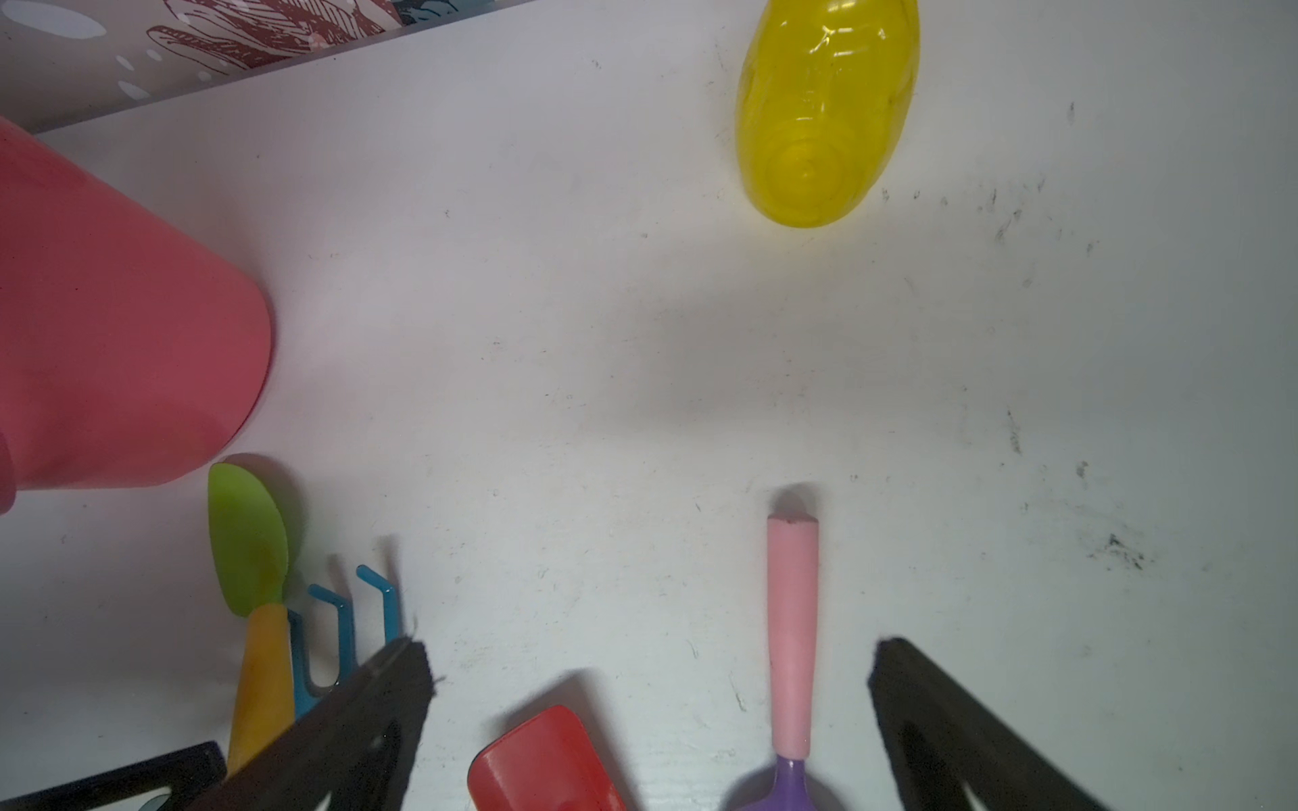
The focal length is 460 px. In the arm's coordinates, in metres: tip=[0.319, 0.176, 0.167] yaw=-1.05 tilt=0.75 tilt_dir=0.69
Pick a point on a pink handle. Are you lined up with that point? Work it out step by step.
Pink handle: pixel (791, 530)
Going straight down, the gripper lands at: (698, 585)
Gap right in the picture: about 0.048 m
Gap up in the picture: about 0.027 m
Picture right, in the arm's axes = (cos(yaw), sin(yaw)) = (cos(-1.05), sin(-1.05)) = (0.498, -0.867)
Picture up, in the arm's axes = (-sin(yaw), cos(yaw)) = (0.867, 0.498)
Move = gap right * picture right + gap up * picture up = 0.048 * (0.498, -0.867) + 0.027 * (0.867, 0.498) = (0.047, -0.028) m
New position = tip + move = (0.319, 0.176) + (0.047, -0.028) = (0.366, 0.148) m
Length of the move = sqrt(0.047^2 + (-0.028)^2) = 0.055 m
Lined up (within 0.02 m)? 0.055 >= 0.02, so no
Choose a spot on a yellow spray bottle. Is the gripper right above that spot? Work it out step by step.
Yellow spray bottle: pixel (831, 65)
Going straight down, the gripper lands at: (698, 585)
Gap right in the picture: about 0.067 m
Gap up in the picture: about 0.206 m
Picture right, in the arm's axes = (cos(yaw), sin(yaw)) = (cos(-1.05), sin(-1.05)) = (0.498, -0.867)
Picture up, in the arm's axes = (-sin(yaw), cos(yaw)) = (0.867, 0.498)
Move = gap right * picture right + gap up * picture up = 0.067 * (0.498, -0.867) + 0.206 * (0.867, 0.498) = (0.212, 0.044) m
New position = tip + move = (0.319, 0.176) + (0.212, 0.044) = (0.531, 0.220) m
Length of the move = sqrt(0.212^2 + 0.044^2) = 0.217 m
Lined up (within 0.02 m)? 0.217 >= 0.02, so no
